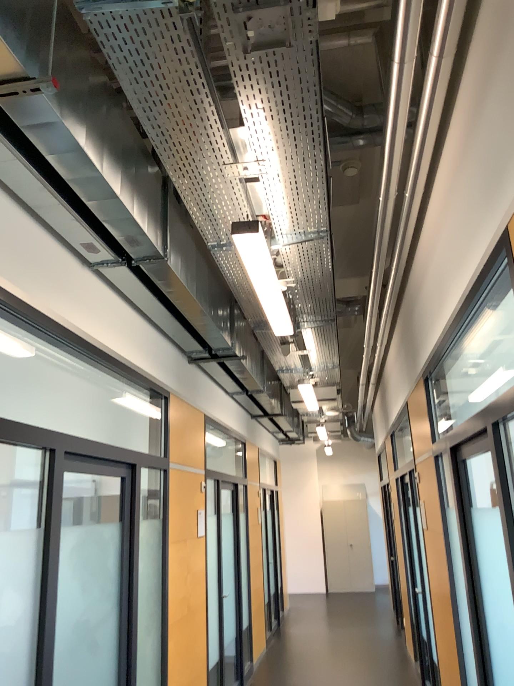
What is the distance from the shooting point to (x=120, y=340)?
10.7 feet

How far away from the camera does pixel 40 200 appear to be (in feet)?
8.00

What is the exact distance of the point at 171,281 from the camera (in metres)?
3.26

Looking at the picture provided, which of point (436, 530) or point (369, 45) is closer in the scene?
point (369, 45)

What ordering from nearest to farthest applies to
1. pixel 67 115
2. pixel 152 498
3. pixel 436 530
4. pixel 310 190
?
pixel 67 115
pixel 310 190
pixel 152 498
pixel 436 530

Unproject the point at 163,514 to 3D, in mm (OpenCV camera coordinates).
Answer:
(-659, 1271, 4047)

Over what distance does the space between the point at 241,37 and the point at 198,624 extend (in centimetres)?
399

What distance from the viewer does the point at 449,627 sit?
12.5 ft

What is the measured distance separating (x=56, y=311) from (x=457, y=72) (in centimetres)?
199

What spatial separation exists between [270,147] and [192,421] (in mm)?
2776

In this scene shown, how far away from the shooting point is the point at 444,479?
3.87 metres

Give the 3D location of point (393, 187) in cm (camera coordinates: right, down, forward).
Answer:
(72, -77, 297)

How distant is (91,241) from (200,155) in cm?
70

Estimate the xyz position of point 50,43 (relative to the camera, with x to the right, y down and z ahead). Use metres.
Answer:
(-0.64, -0.91, 1.76)

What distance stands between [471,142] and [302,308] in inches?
88.2

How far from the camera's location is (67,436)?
8.36 feet

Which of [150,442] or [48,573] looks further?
[150,442]

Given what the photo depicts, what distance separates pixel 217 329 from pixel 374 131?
2116 millimetres

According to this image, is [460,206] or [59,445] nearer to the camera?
[460,206]

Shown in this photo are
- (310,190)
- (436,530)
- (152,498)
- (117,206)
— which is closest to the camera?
(117,206)

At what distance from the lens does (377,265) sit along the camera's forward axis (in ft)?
14.5

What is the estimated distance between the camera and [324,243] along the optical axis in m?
3.39

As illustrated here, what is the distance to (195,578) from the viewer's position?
4.32 meters
